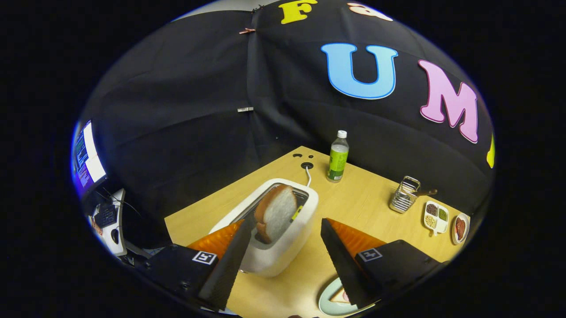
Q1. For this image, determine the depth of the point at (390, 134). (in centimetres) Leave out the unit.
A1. 48.1

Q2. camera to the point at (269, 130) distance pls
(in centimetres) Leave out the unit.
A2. 95.6

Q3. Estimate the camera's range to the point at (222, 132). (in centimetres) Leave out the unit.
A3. 82.6

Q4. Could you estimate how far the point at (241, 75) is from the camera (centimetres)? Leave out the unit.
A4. 73.5

